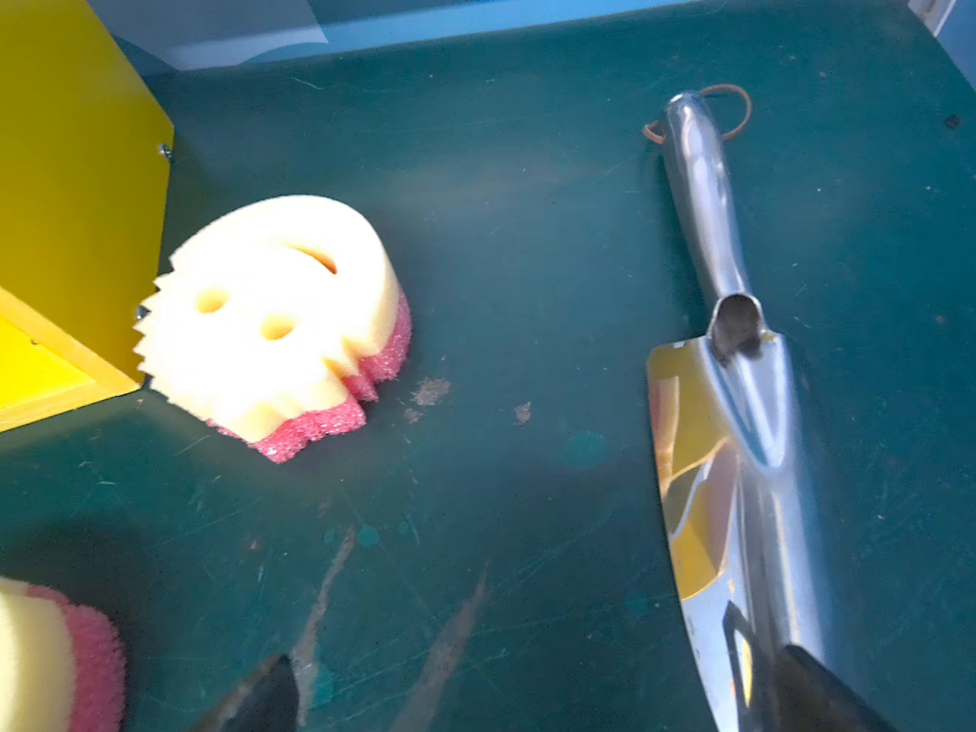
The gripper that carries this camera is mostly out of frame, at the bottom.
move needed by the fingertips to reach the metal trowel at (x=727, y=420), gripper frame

7.4 cm to the right, 0.2 cm up, 8.9 cm forward

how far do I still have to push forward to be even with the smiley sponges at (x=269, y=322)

12.1 cm

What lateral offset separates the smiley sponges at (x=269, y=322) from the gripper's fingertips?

9.8 cm to the left

